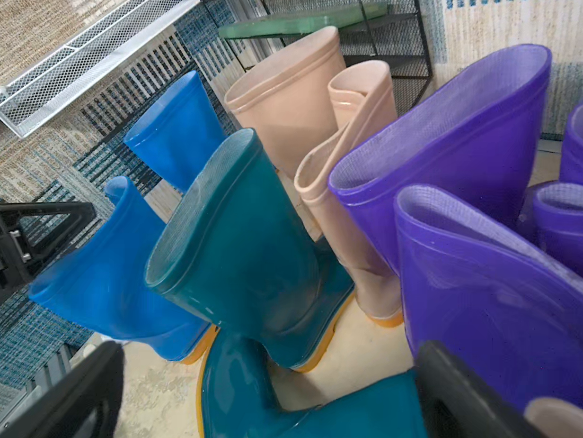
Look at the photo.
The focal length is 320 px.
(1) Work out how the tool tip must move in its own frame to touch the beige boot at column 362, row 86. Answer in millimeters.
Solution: right by 83, up by 29, forward by 240
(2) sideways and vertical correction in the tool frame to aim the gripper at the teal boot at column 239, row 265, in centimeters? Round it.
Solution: left by 3, down by 11
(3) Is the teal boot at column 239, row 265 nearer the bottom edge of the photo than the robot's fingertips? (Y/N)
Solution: N.
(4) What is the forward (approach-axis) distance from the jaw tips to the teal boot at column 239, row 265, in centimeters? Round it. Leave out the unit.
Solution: 17
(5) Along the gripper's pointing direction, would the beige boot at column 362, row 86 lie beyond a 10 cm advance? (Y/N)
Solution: Y.
